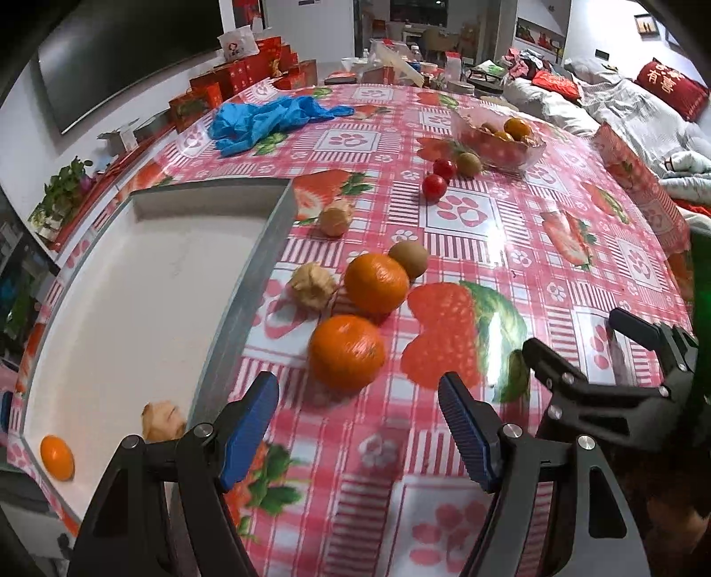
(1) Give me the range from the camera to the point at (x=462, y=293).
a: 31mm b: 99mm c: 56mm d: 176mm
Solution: d: 176mm
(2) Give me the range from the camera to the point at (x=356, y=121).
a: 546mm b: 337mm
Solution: b: 337mm
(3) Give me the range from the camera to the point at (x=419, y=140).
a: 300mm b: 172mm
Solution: a: 300mm
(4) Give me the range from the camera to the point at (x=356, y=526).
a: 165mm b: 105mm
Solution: b: 105mm
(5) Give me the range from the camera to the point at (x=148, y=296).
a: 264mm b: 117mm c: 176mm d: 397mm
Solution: c: 176mm
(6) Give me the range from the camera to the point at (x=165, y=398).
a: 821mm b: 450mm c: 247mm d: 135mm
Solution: d: 135mm
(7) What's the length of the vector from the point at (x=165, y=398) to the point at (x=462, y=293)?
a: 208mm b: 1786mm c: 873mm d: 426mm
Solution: a: 208mm
